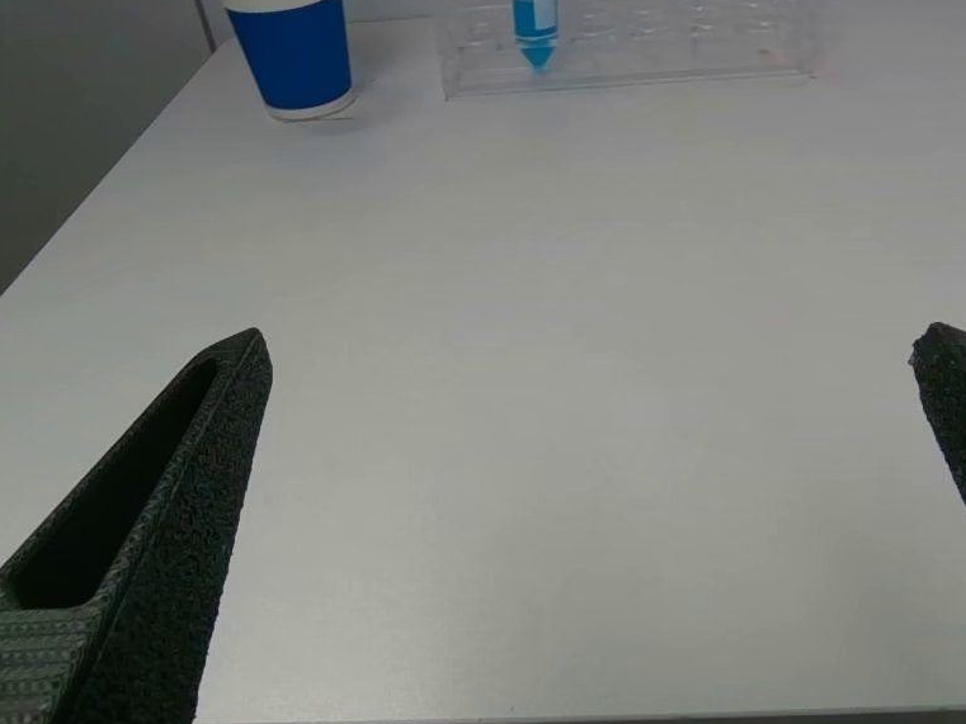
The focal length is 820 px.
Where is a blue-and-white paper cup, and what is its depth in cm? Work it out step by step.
Position in the image: (283, 3)
Endpoints: (237, 37), (344, 24)
Size in the image = sqrt((344 - 237)^2 + (37 - 24)^2) = 108 px
True size ≈ 6.4 cm
Depth = focal length * true size / size in the image = 820 * 6.4 / 108 = 48.6 cm
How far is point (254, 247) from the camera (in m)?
0.409
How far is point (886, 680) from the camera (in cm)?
21.7
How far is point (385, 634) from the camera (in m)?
0.241
